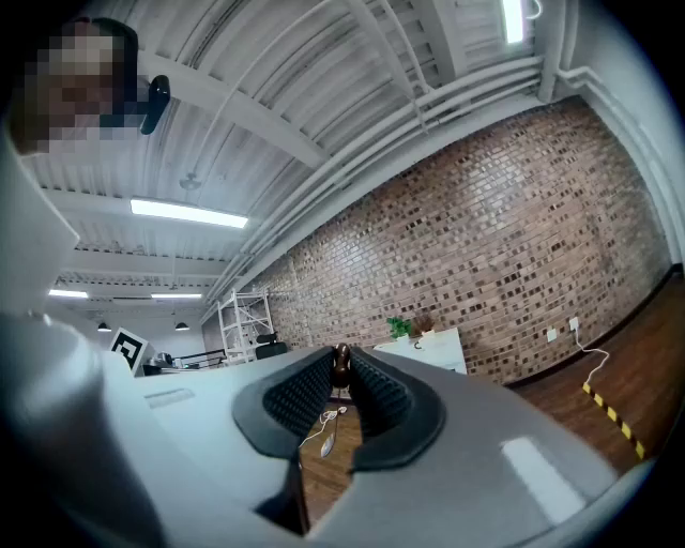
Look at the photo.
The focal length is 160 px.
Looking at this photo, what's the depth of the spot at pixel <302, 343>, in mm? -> 2242 mm.
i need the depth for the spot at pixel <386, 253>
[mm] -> 1606 mm.
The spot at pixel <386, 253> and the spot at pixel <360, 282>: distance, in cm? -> 42.8 cm.
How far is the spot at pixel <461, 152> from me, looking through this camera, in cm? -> 116.9 cm.
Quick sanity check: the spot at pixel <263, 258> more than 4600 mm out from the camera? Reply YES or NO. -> NO.
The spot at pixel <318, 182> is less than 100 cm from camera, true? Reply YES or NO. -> NO.
